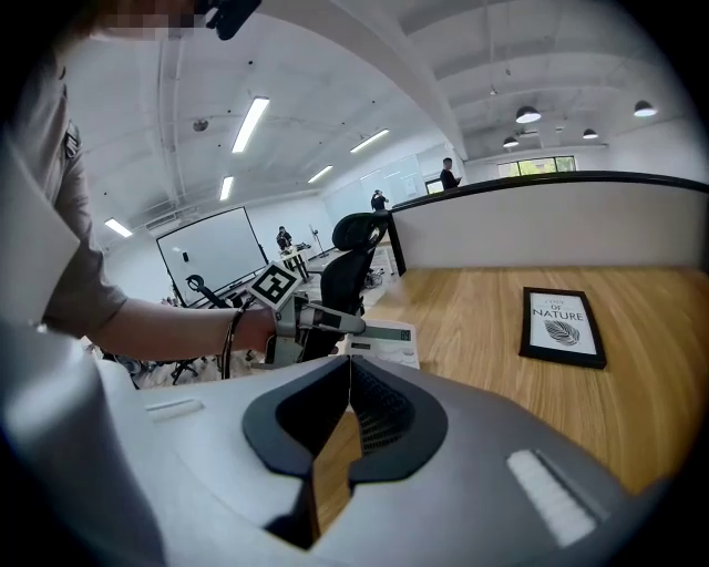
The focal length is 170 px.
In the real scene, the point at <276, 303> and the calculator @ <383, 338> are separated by 0.18 m, point to point.
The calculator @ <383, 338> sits 0.27 m from the camera.
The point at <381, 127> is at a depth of 4.12 m.
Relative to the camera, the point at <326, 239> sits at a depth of 6.35 m.
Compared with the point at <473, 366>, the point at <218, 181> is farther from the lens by 3.57 m.
